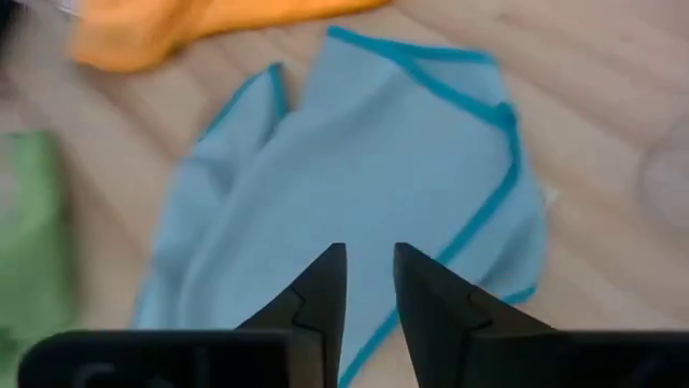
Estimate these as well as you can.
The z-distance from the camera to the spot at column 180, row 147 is 28.0 cm.
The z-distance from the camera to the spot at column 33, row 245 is 28.4 cm.
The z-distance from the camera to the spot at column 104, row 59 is 30.2 cm.
